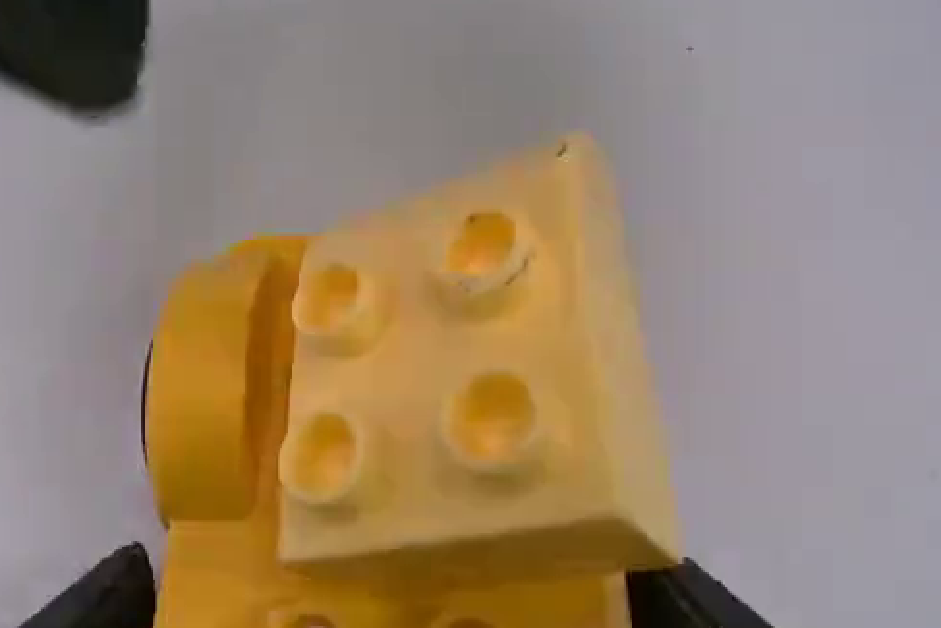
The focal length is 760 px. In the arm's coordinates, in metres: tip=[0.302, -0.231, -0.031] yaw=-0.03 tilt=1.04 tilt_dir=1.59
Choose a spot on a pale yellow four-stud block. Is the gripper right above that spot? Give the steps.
Pale yellow four-stud block: pixel (456, 348)
Going straight down, the gripper lands at: (389, 582)
Error right in the image ~ 0.010 m
Error up in the image ~ 0.011 m
Image right, in the arm's axes = (cos(yaw), sin(yaw)) = (cos(-0.03), sin(-0.03)) = (1.000, -0.030)
Image up, in the arm's axes = (-sin(yaw), cos(yaw)) = (0.030, 1.000)
Move = error right * image right + error up * image up = 0.010 * (1.000, -0.030) + 0.011 * (0.030, 1.000) = (0.010, 0.011) m
Goal = tip + move = (0.302, -0.231) + (0.010, 0.011) = (0.312, -0.220) m
Distance to move = sqrt(0.010**2 + 0.011**2) = 0.015 m
Lined up (within 0.02 m)? 0.015 < 0.02, so yes
